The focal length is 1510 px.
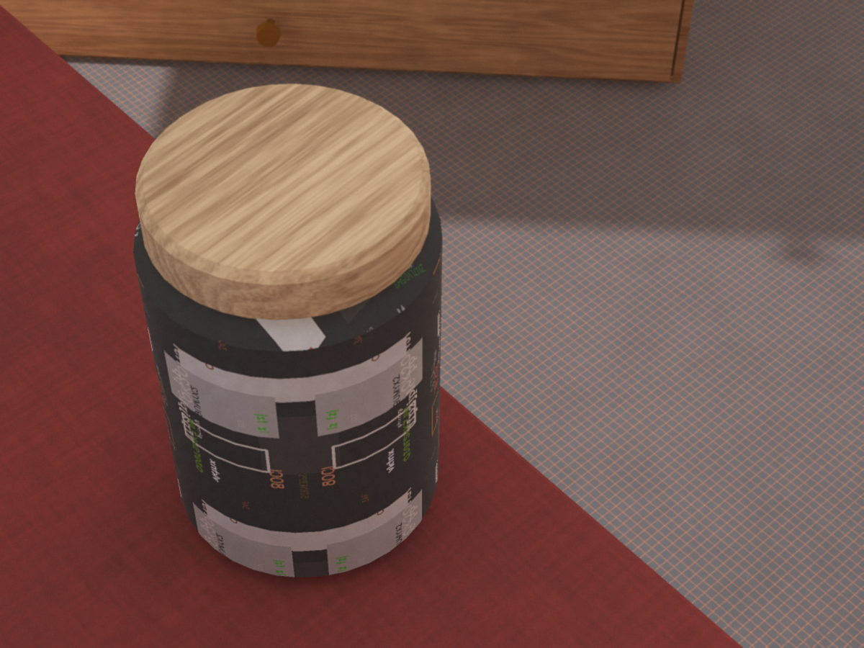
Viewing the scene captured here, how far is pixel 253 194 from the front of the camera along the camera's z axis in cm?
33.4

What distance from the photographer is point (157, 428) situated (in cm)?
43.7

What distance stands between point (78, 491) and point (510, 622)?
126 millimetres

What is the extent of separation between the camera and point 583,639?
39.2 cm

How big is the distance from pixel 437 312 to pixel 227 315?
55 millimetres

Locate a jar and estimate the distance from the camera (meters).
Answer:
(294, 323), 0.330 meters

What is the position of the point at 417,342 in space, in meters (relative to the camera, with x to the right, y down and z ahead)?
(-0.003, 0.004, 0.353)

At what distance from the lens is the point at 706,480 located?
1319 mm

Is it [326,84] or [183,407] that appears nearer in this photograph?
[183,407]

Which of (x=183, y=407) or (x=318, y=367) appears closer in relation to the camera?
(x=318, y=367)

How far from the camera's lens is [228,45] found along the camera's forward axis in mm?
1672

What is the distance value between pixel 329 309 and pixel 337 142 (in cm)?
4.3

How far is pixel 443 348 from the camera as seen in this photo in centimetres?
142.0

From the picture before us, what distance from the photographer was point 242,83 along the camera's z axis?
168.1cm

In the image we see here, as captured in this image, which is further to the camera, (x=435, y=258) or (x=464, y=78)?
(x=464, y=78)

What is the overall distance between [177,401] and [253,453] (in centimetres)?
2.3

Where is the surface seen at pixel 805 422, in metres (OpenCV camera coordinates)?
(0.337, 0.089, 1.364)

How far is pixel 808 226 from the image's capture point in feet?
5.034
